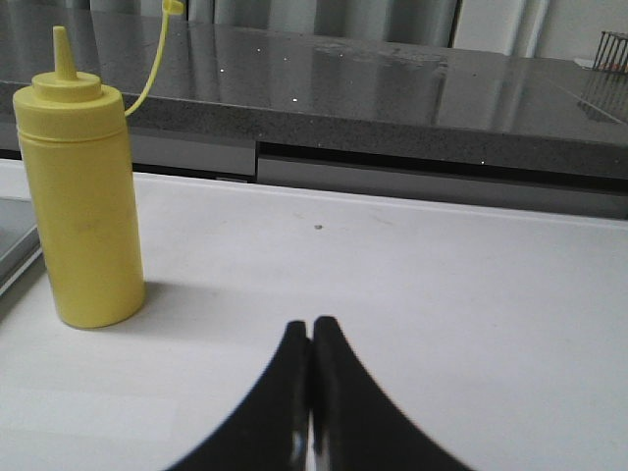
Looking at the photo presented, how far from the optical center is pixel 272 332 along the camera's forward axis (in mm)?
368

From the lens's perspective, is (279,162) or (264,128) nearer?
(264,128)

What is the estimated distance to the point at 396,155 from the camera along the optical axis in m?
0.556

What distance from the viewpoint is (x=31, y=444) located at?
0.889 feet

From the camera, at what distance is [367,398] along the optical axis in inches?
3.10

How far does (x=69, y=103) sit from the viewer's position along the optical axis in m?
0.282

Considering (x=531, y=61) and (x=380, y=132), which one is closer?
(x=380, y=132)

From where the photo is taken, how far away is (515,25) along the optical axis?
102.2cm

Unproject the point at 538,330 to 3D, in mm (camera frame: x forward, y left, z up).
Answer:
(396, -185, -86)

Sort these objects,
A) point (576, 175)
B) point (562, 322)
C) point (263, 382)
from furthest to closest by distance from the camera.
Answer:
point (576, 175)
point (562, 322)
point (263, 382)

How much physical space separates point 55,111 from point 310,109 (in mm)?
324

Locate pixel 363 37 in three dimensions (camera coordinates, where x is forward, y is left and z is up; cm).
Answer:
(110.2, -11.9, 42.3)

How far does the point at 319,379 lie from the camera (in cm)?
9.0

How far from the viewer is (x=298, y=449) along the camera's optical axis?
0.066 m

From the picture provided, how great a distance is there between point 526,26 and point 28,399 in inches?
43.02

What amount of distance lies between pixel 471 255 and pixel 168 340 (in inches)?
11.99

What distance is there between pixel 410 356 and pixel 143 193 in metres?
0.350

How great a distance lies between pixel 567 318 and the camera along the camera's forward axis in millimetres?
413

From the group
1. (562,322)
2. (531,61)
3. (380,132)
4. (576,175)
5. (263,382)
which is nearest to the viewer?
(263,382)

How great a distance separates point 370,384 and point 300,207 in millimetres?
468

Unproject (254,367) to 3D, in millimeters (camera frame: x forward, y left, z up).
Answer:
(336, 39, -99)

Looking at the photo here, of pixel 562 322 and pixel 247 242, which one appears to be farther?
pixel 247 242

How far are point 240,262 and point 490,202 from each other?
32.9 centimetres
